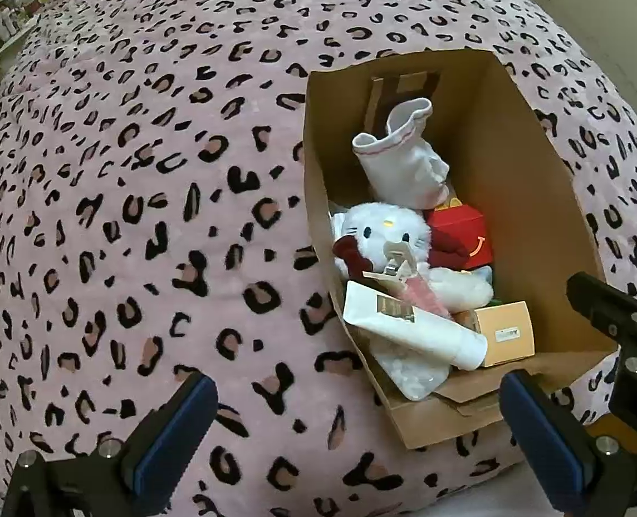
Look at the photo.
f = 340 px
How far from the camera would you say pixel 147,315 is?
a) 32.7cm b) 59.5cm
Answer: a)
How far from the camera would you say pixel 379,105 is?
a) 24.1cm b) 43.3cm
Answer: a)
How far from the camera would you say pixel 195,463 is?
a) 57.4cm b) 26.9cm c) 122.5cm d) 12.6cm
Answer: b)
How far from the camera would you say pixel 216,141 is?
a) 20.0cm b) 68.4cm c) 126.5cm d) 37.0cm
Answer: d)
